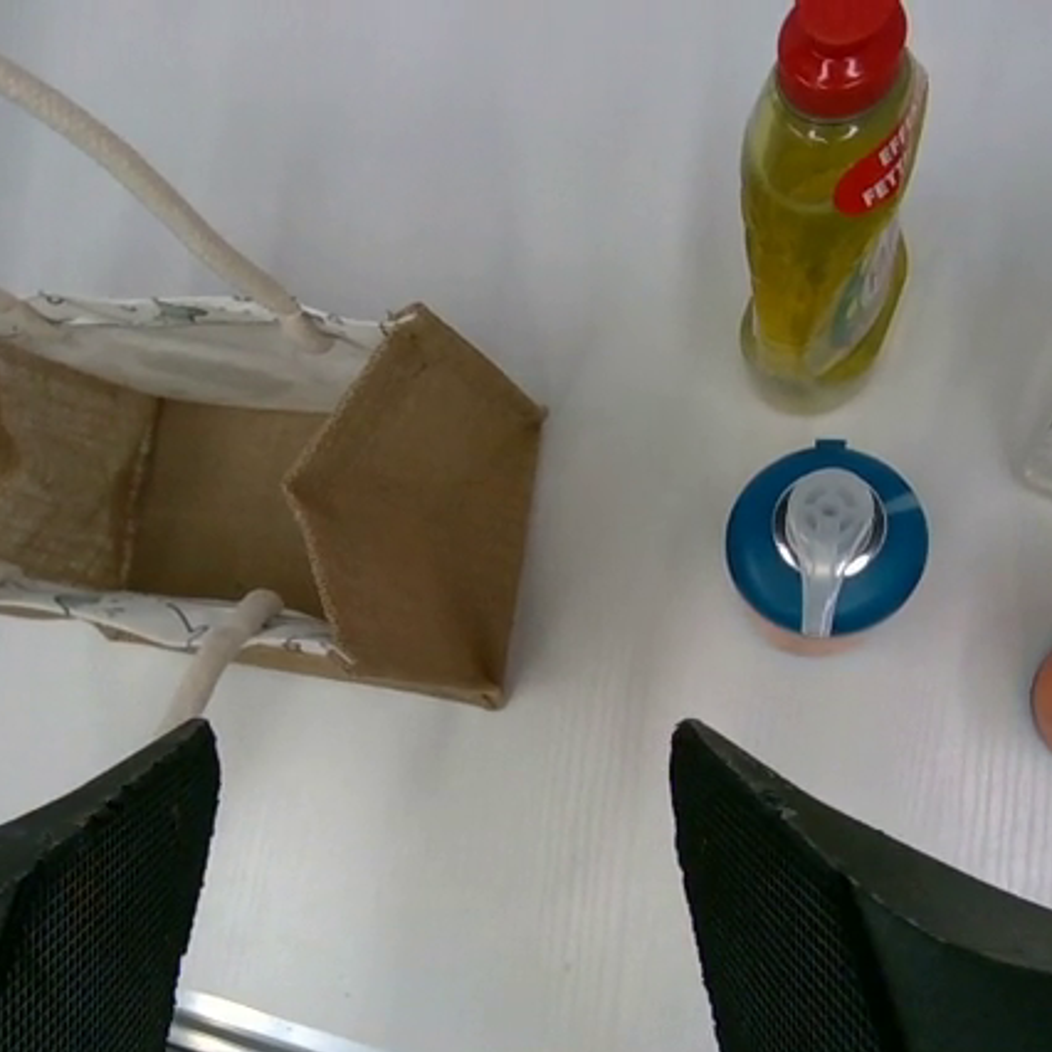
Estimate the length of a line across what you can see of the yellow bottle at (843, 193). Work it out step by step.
Actual span ≈ 4.4 cm
Opposite edges: (742, 181), (899, 201)
Span in the image = sqrt((899 - 742)^2 + (201 - 181)^2) = 158 px
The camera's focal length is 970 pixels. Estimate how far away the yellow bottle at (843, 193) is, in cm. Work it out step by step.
Depth = focal length * actual span / span in the image = 970 * 4.4 / 158 = 27.0 cm
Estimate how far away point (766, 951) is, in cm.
10.2
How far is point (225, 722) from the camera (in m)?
0.486
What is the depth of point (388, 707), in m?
0.460
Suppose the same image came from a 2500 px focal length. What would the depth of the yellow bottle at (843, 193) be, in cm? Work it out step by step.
Depth = focal length * actual span / span in the image = 2500 * 4.4 / 158 = 69.6 cm
